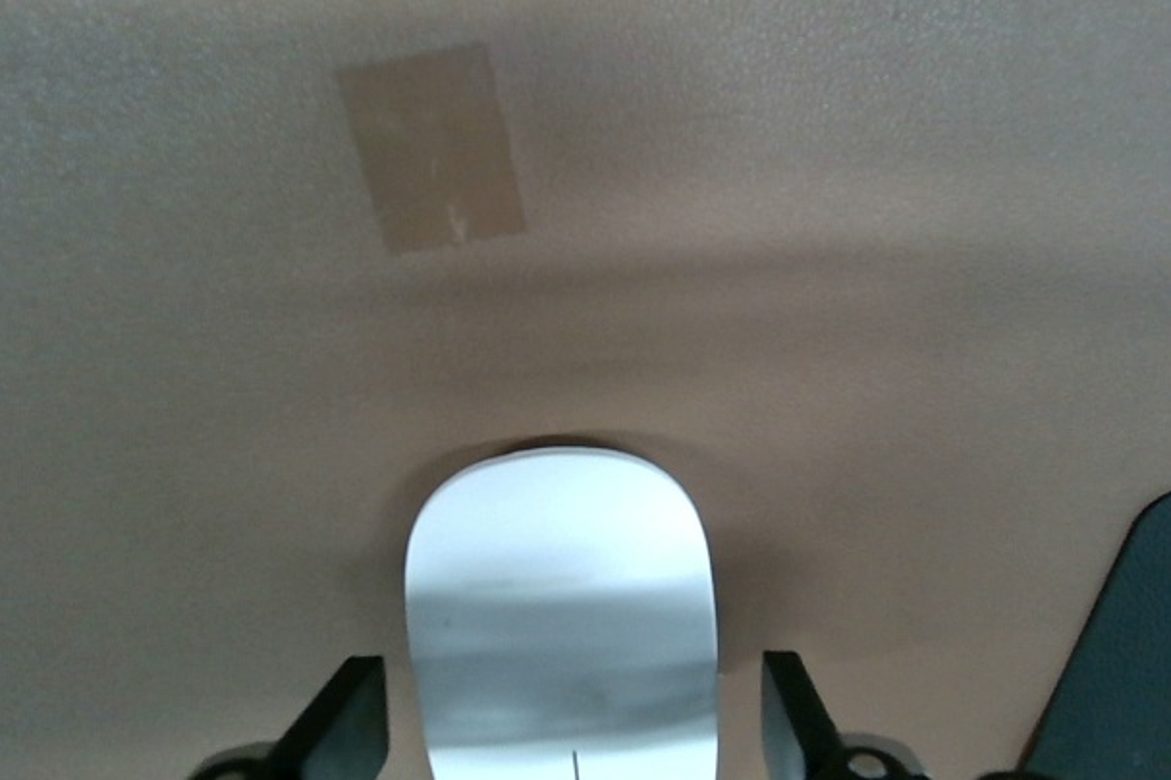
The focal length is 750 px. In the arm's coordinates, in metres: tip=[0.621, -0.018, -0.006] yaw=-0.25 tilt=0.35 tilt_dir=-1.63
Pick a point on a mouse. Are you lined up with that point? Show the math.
Mouse: pixel (560, 601)
Spot straight below the gripper: (576, 677)
Gap right in the picture ≈ -0.002 m
Gap up in the picture ≈ 0.028 m
Picture right, in the arm's axes = (cos(yaw), sin(yaw)) = (cos(-0.25), sin(-0.25)) = (0.969, -0.247)
Picture up, in the arm's axes = (-sin(yaw), cos(yaw)) = (0.247, 0.969)
Move = gap right × picture right + gap up × picture up = -0.002 × (0.969, -0.247) + 0.028 × (0.247, 0.969) = (0.005, 0.028) m
New position = tip + move = (0.621, -0.018) + (0.005, 0.028) = (0.626, 0.010) m
Distance to move = √(0.005² + 0.028²) = 0.028 m
Lined up (within 0.02 m)? 0.028 ≥ 0.02, so no
